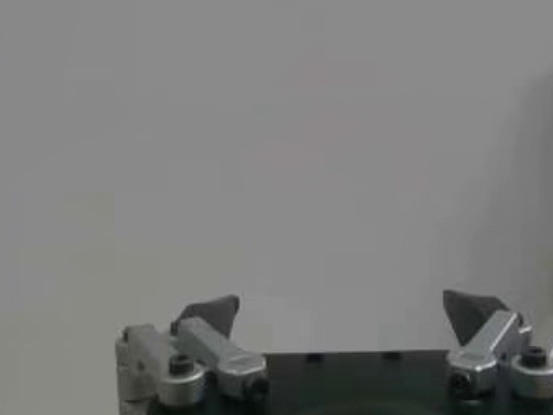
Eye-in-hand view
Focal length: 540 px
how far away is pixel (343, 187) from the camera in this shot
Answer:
about 60.4 cm
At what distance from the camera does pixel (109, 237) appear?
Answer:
about 59.3 cm
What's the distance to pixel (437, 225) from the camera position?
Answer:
about 61.0 cm
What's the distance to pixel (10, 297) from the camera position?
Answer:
about 58.7 cm
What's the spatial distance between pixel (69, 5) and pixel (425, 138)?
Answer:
about 41.9 cm
